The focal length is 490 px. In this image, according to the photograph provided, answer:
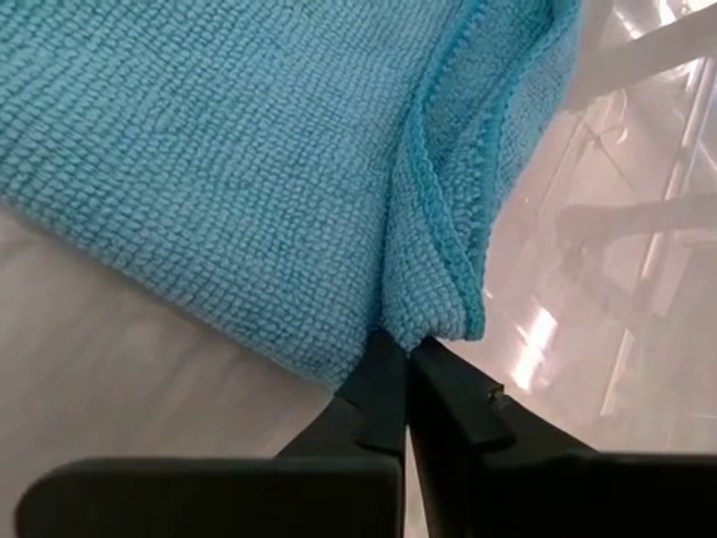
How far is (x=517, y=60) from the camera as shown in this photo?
152 mm

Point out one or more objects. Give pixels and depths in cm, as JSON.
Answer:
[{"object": "towel", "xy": [230, 165], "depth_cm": 10.0}]

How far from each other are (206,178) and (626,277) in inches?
6.69

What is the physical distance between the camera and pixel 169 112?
0.309ft

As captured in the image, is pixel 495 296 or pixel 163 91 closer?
pixel 163 91

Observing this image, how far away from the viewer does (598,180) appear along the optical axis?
18.8cm

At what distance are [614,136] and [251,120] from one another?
160 millimetres

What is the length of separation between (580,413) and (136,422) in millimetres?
145

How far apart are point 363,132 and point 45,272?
0.07 metres

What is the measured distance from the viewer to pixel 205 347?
0.10 metres

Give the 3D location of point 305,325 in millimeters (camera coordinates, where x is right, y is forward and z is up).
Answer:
(-11, 103, -12)

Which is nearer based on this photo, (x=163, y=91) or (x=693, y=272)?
(x=163, y=91)

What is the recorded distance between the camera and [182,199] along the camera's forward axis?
9.2 cm

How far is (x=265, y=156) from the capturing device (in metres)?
0.10

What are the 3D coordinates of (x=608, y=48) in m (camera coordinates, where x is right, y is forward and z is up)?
(0.104, 0.201, 0.091)

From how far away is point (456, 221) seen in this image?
0.12m

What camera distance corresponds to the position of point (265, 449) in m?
0.10

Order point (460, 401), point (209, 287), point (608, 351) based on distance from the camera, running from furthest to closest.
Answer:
point (608, 351) → point (209, 287) → point (460, 401)
